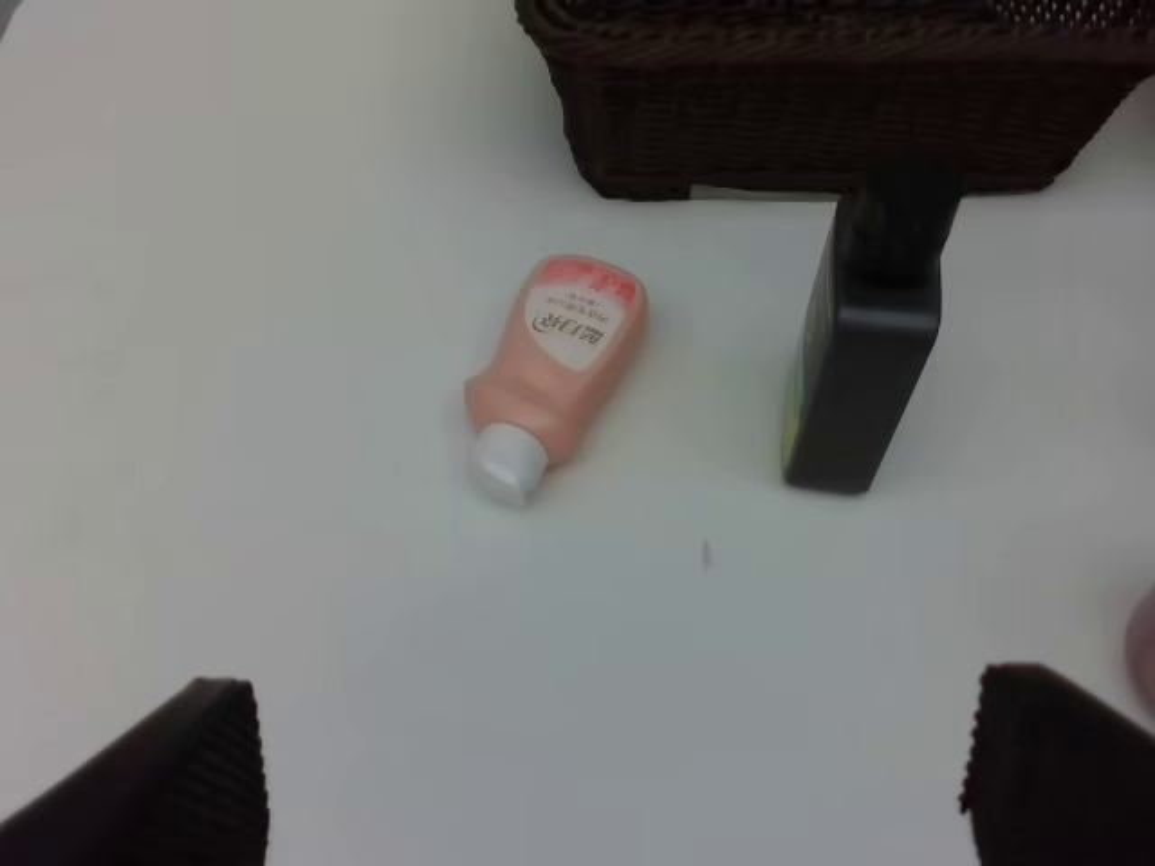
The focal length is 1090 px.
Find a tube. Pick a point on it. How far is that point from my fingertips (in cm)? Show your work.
Where the fingertips would meet: pixel (616, 708), depth ≈ 12.4 cm
Tube: pixel (556, 370), depth ≈ 42.7 cm
Ahead = object depth - fingertip depth = 42.7 - 12.4 = 30.3 cm
Right of the fingertips ≈ -1.5 cm
Down from the fingertips ≈ -5.8 cm
Distance = sqrt(ahead^2 + right^2 + down^2) = sqrt(30.3^2 + (-1.5)^2 + (-5.8)^2) = 30.9 cm
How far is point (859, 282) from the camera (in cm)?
35.2
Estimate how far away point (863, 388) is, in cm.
37.1
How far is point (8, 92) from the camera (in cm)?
55.4
